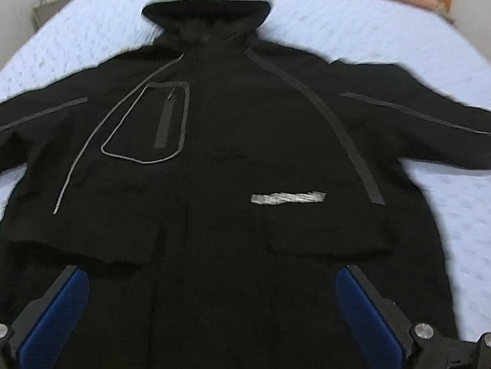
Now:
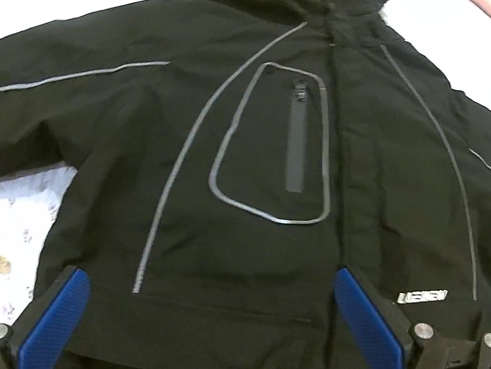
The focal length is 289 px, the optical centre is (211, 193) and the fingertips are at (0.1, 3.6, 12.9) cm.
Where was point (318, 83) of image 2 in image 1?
[183, 87]
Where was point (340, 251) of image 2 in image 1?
[187, 172]
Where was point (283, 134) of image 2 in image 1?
[154, 119]
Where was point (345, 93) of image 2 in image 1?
[200, 88]
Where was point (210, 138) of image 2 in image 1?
[106, 130]
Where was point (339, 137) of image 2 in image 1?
[193, 112]
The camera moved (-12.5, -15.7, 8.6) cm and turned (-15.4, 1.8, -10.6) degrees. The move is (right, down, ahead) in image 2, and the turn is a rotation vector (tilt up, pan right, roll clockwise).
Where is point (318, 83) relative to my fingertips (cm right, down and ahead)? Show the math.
Match in image 1: (183, 87)
Lens distortion: too large to triangulate
Estimated depth ~ 26.9 cm
Right of the camera ~ 11.1 cm
Down from the camera ~ -11.3 cm
Offset = (right, down, depth) - fingertips = (11.1, -11.3, 26.9) - (0.1, 3.6, 12.9) = (11.0, -14.9, 14.0) cm
Between the fingers? no
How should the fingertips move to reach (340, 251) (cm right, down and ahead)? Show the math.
Match in image 1: (187, 172)
Lens distortion: large, but it has little effect on this depth
With the camera's turn undone = (187, 172) rotated by (15.4, -1.8, 10.6) degrees = (188, 85)
Disparity in y = 85 - 251 = -166 px
Pixels from centre = 85 - 193 = -108 px
Depth = (focal length * move down - pixels from centre * move ahead) / disparity = (289 * (-15.7) - (-108) * 8.6) / (-166) = (-4537.3 - (-928.8)) / (-166) = -3608.5 / (-166) = 21.7 cm
Right of the camera ~ 10.7 cm
Down from the camera ~ 4.8 cm
Offset = (right, down, depth) - fingertips = (10.7, 4.8, 21.7) - (0.1, 3.6, 12.9) = (10.6, 1.2, 8.8) cm
Between the fingers? no
